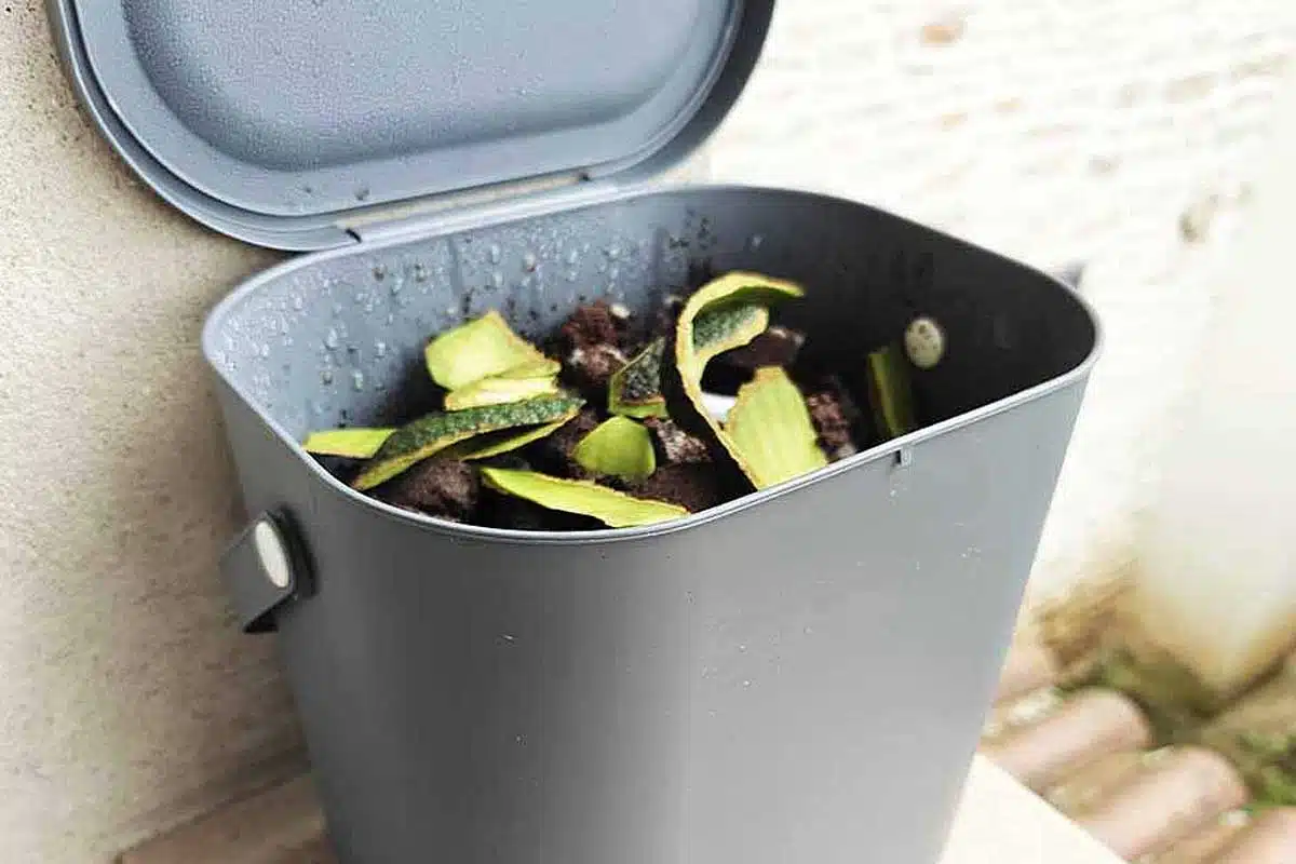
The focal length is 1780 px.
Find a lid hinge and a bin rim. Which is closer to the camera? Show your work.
Lid hinge: at (478, 206), depth: about 59.4 cm
Bin rim: at (656, 527), depth: about 42.4 cm
Comparison: 42.4 < 59.4
Closer: bin rim
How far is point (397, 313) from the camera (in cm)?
57.7
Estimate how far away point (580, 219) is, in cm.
60.2
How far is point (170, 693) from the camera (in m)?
0.590
